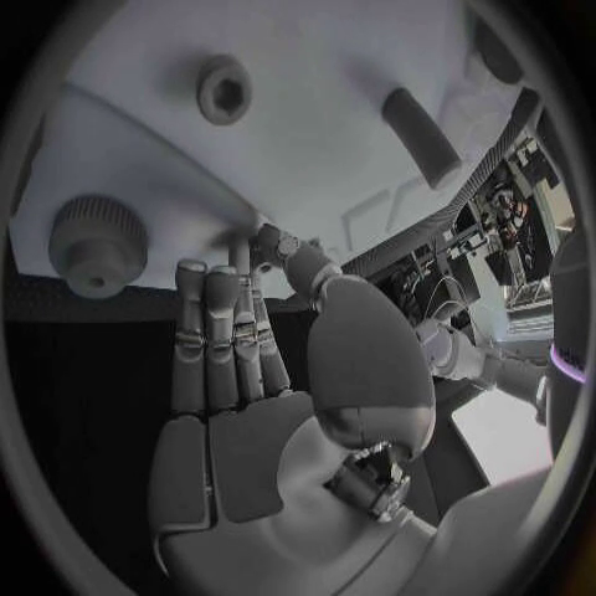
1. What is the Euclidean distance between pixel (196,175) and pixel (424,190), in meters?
Looks like 0.218 meters.
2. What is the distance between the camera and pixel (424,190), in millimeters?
Its depth is about 143 millimeters.
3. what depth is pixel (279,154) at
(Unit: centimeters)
It's about 6.3 centimeters away.
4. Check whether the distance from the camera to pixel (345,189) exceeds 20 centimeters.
no
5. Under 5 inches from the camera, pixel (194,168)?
yes
